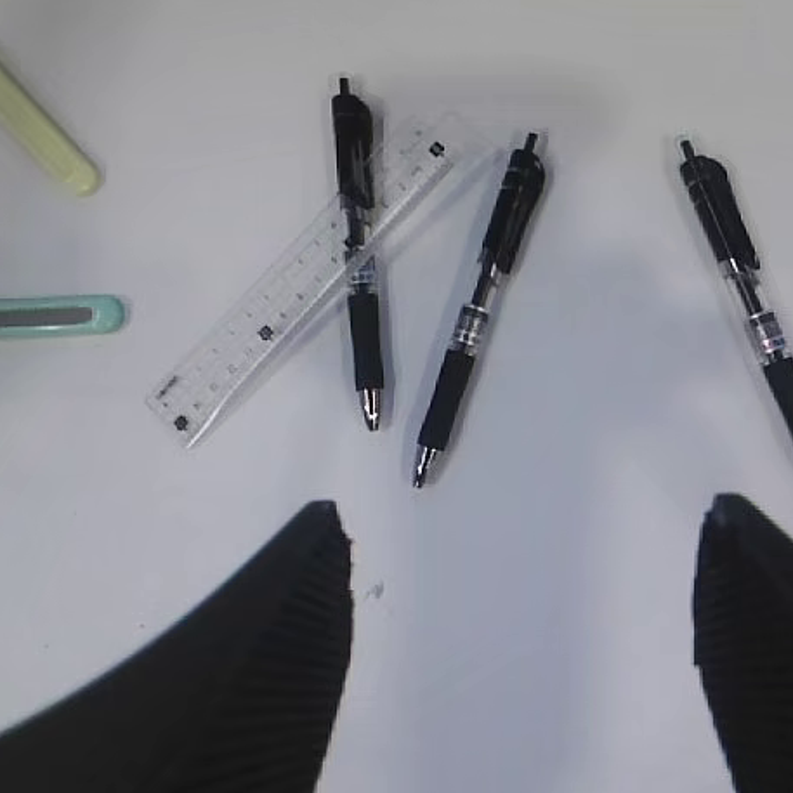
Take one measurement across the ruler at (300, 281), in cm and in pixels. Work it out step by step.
Real size: about 17.0 cm
Edges: (164, 419), (458, 122)
Apparent size = sqrt((458 - 164)^2 + (419 - 122)^2) = 418 px
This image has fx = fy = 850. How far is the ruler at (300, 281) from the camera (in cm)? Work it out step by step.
Depth = focal length * real size / apparent size = 850 * 17.0 / 418 = 34.6 cm
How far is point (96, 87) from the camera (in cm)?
37.4
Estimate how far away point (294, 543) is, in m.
0.101
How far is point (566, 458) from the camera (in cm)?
32.6
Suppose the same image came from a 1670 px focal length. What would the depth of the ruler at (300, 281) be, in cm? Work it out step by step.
Depth = focal length * real size / apparent size = 1670 * 17.0 / 418 = 67.9 cm
